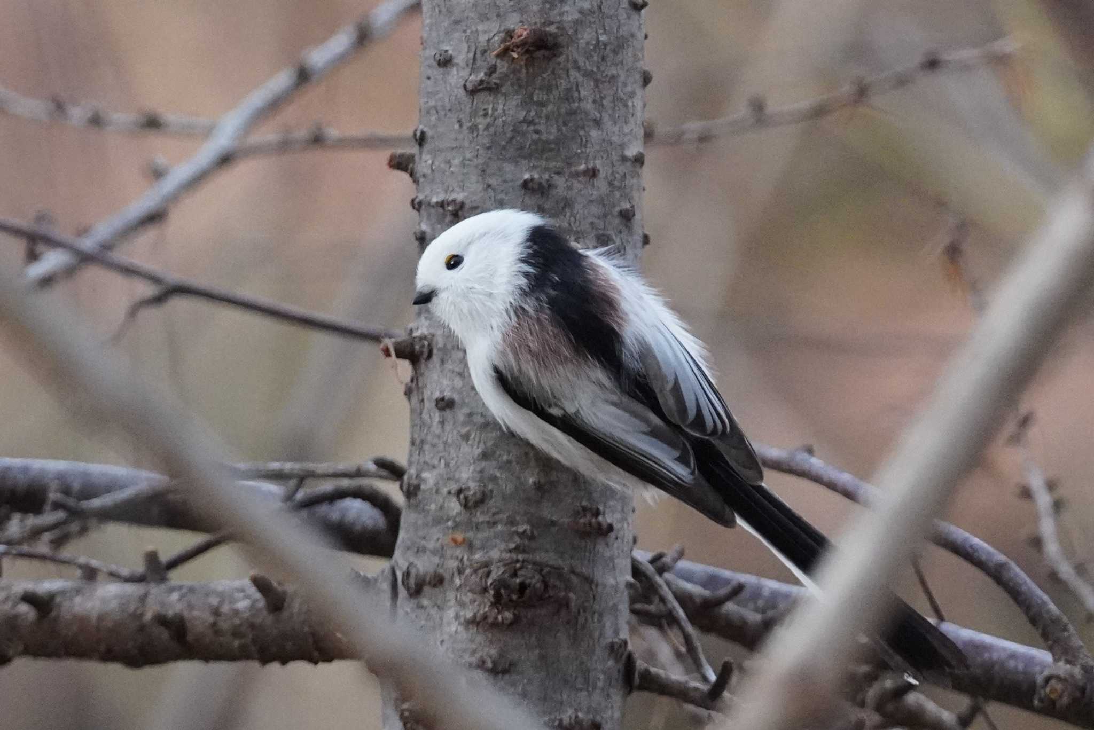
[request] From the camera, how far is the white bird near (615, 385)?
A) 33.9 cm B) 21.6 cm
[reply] A
